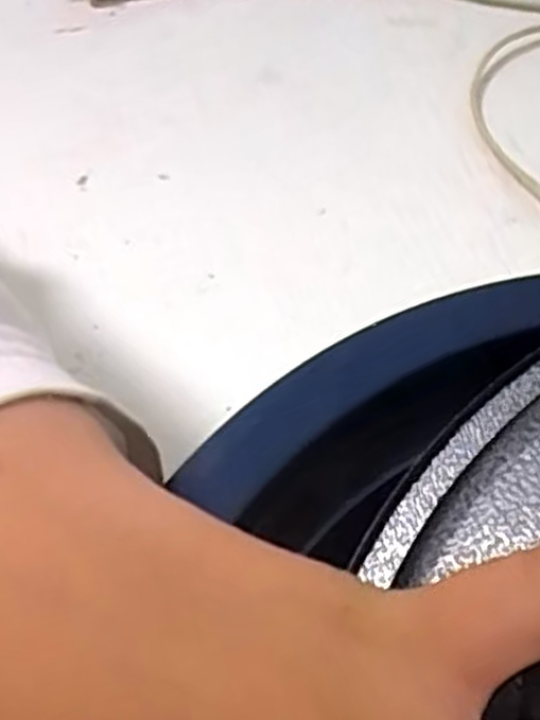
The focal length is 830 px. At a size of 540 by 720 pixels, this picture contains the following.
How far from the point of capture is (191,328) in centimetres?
31.4

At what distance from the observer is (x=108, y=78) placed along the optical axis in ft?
1.176

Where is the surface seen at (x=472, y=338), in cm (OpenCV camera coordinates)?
(4.8, -0.5, 19.7)

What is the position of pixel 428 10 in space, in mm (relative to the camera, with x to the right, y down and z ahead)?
(79, -175, 410)

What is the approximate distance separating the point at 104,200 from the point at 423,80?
0.521 ft

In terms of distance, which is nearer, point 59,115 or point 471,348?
point 471,348

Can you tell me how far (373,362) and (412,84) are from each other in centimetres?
22.6

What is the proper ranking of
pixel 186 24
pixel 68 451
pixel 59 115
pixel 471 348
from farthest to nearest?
pixel 186 24 → pixel 59 115 → pixel 471 348 → pixel 68 451

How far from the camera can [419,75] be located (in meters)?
0.378

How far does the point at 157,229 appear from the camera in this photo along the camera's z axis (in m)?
0.320

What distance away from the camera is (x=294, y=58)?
1.253 feet

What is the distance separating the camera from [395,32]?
15.69 inches

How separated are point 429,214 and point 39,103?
171 mm

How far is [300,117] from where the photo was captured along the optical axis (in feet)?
1.185

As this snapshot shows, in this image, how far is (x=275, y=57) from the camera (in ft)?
1.252

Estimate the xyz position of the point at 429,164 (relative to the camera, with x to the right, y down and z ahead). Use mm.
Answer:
(68, -84, 351)

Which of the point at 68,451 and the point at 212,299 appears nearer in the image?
the point at 68,451

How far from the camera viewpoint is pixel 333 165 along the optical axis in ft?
1.140

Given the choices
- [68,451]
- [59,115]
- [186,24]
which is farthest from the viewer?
[186,24]

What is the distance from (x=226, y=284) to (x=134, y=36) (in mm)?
148

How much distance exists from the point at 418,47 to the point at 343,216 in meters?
0.114

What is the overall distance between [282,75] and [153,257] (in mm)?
122

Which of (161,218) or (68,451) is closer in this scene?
(68,451)
